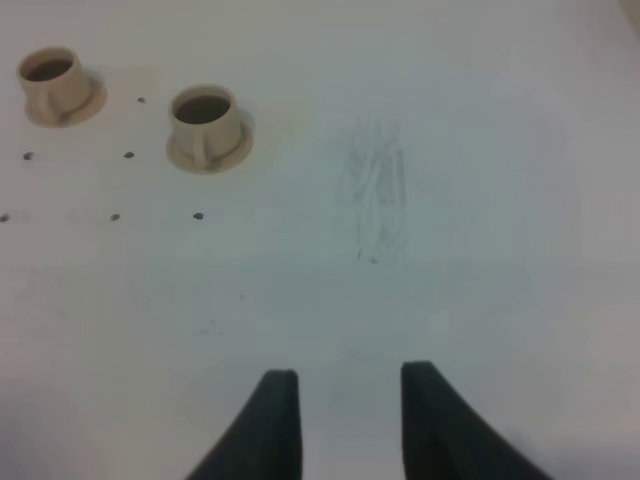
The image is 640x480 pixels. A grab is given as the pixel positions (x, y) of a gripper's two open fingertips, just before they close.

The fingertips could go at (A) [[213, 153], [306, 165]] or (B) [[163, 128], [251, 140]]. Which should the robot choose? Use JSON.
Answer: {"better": "B", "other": "finger_hits_object"}

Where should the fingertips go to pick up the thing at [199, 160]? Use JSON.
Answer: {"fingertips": [[163, 143], [253, 123]]}

